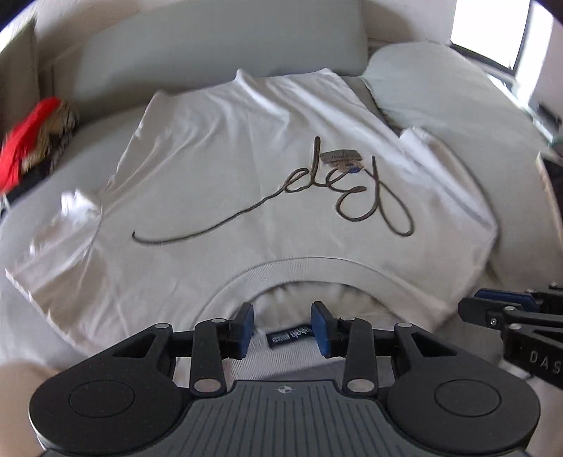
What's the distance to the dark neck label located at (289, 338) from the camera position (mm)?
160 mm
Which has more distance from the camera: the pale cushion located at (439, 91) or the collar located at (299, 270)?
The pale cushion
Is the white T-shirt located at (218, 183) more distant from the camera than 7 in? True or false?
True
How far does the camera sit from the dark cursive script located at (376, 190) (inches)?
10.0 in
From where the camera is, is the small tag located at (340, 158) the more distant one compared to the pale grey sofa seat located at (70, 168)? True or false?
False
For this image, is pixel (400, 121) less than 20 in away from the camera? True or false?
True
